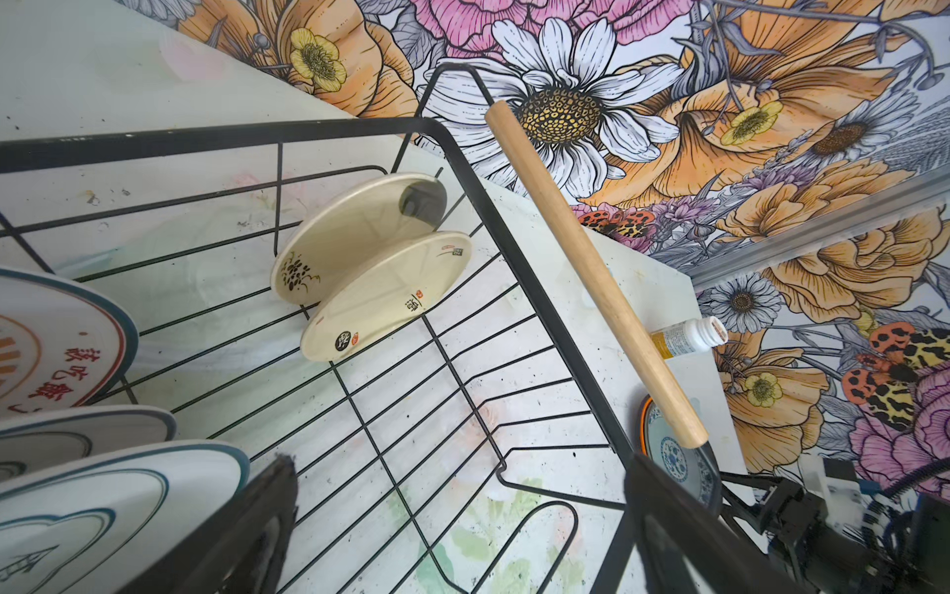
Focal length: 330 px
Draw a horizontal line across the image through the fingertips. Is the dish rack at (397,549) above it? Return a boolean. False.
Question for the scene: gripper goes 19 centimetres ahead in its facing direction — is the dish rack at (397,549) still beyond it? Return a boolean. false
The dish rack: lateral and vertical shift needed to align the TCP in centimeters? Roughly 5.2 centimetres left and 21.8 centimetres down.
